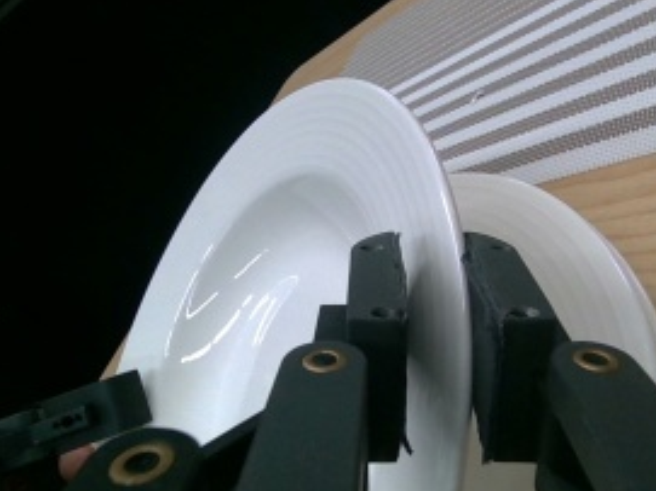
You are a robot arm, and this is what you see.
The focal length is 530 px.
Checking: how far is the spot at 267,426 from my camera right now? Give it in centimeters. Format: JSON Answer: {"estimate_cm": 5.9}
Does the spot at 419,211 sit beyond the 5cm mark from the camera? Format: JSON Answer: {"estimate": true}
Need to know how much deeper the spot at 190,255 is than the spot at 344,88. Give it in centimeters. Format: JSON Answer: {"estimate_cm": 7.9}
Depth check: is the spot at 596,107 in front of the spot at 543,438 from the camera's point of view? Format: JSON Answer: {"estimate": false}
